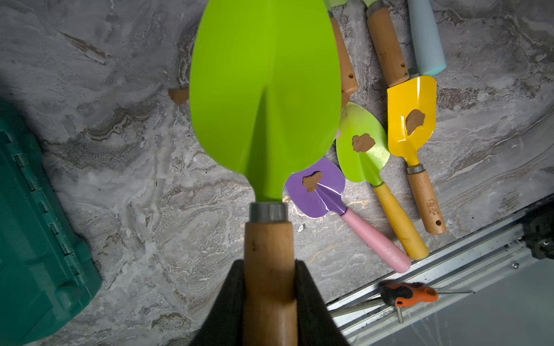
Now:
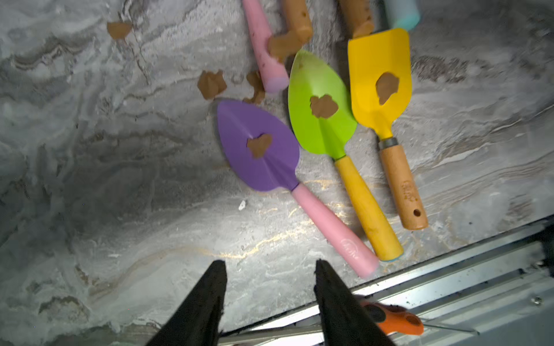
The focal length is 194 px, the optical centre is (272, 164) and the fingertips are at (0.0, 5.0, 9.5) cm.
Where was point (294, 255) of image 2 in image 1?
[342, 259]
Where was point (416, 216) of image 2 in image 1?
[438, 225]
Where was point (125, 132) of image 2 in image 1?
[199, 184]
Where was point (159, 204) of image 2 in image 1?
[234, 236]
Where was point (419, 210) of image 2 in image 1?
[440, 221]
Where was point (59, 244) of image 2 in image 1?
[159, 277]
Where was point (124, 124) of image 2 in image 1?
[197, 177]
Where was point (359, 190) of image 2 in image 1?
[395, 211]
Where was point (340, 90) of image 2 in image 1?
[376, 128]
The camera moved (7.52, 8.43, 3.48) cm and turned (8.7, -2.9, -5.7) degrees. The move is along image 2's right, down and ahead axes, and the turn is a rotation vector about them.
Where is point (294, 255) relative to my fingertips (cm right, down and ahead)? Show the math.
In image 1: (342, 259)
Lens distortion: small
With the camera's turn undone = (342, 259) rotated by (-8.7, 2.9, 5.7) degrees = (348, 309)
Shift in x = 348 − 294 = 54 px
Pixels from centre = 348 − 272 = 76 px
Depth = (focal length × move right − pixels from centre × move ahead) ÷ shift = (194 × 7.52 − 76 × 3.48) ÷ 54 = (1458.88 − 264.48) ÷ 54 = 1194.4 ÷ 54 = 22.1 cm
Right of the camera ≈ 2.4 cm
Down from the camera ≈ 9.8 cm
From the fingertips = (right, down, depth) − fingertips = (2.4, 9.8, 22.1) − (0.0, 5.0, 9.5) = (2.4, 4.8, 12.6) cm
If I closed now, would that point be between the fingertips? no
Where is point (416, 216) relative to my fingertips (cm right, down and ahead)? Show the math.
In image 1: (438, 225)
Lens distortion: small
With the camera's turn undone = (438, 225) rotated by (-8.7, 2.9, 5.7) degrees = (459, 282)
Shift in y = 282 − 216 = 66 px
Pixels from centre = 282 − 164 = 118 px
Depth = (focal length × move down − pixels from centre × move ahead) ÷ shift = (194 × 8.43 − 118 × 3.48) ÷ 66 = (1635.42 − 410.64) ÷ 66 = 1224.78 ÷ 66 = 18.6 cm
Right of the camera ≈ 13.8 cm
Down from the camera ≈ 4.8 cm
From the fingertips = (right, down, depth) − fingertips = (13.8, 4.8, 18.6) − (0.0, 5.0, 9.5) = (13.8, -0.2, 9.1) cm
If I closed now, would that point be between the fingertips? no
